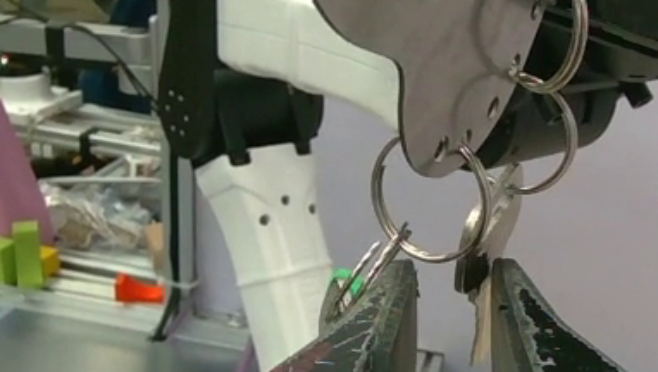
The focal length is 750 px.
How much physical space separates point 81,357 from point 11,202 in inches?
9.39

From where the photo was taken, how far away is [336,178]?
77.7 centimetres

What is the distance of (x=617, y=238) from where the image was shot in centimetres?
70.9

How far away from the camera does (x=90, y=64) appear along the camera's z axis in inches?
30.63

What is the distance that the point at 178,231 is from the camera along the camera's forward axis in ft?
2.75

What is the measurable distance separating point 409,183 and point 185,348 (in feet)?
0.97

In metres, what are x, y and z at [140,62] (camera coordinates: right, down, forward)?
(-0.175, -0.118, 0.759)

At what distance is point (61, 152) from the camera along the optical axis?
1342 millimetres

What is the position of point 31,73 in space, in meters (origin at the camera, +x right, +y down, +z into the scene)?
(-0.487, -0.191, 1.365)

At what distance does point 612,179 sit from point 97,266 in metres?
0.63

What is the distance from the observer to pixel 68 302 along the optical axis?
35.68 inches

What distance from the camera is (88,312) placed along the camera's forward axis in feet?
2.91

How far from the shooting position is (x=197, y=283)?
0.87m

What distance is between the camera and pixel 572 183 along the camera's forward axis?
703 millimetres

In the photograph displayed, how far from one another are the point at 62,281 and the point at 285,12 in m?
0.63

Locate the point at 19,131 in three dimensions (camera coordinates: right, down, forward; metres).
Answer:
(-0.488, -0.089, 1.320)

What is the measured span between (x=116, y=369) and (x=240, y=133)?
15.97 inches
